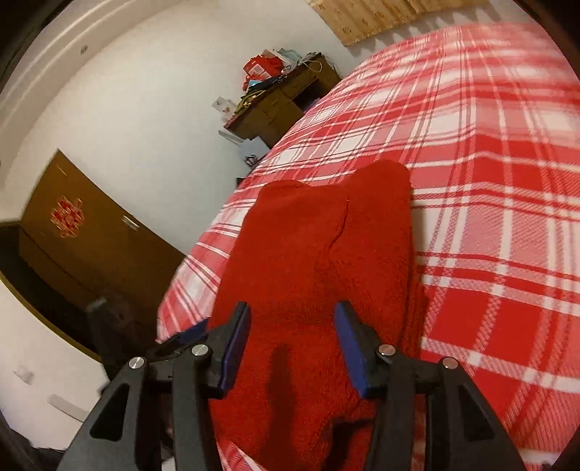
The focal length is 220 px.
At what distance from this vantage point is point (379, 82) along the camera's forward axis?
0.398 metres

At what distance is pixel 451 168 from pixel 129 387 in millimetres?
249

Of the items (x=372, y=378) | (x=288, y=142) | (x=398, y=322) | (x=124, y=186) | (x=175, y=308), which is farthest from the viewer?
(x=124, y=186)

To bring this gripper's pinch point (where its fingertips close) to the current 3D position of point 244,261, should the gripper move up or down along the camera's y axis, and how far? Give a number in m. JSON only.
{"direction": "up", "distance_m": 0.026}

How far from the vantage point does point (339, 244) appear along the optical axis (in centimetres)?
15.9

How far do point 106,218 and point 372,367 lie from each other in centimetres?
192.5

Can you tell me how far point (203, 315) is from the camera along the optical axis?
29.8 centimetres

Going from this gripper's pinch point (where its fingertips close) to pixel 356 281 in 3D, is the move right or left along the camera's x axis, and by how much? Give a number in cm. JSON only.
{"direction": "right", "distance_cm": 3.9}

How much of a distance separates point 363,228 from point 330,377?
105 millimetres

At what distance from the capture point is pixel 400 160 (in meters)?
0.209

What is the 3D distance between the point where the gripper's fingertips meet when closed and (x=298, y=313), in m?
0.019

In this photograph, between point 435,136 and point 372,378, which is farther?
point 435,136

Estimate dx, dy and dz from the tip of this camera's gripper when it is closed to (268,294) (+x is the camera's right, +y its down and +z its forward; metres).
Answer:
(-0.019, -0.003, 0.039)

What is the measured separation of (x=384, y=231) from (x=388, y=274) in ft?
0.117

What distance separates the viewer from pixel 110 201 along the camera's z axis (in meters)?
1.282

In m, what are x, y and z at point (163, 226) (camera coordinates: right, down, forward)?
(-1.121, -0.210, 1.719)

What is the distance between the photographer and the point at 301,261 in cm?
16.7

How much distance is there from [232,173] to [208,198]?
333mm

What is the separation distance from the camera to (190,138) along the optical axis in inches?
66.83

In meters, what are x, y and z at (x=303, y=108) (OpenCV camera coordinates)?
(0.111, -1.296, 1.745)

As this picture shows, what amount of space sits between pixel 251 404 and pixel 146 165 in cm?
205.2

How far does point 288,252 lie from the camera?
183 millimetres

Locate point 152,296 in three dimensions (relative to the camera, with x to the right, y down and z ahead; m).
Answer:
(-1.164, 0.383, 1.570)

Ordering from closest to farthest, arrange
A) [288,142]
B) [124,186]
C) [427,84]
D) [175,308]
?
[427,84]
[175,308]
[288,142]
[124,186]

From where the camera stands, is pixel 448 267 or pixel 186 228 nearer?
pixel 448 267

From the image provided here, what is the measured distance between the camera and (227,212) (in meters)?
0.502

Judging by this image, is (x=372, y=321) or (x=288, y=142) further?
(x=288, y=142)
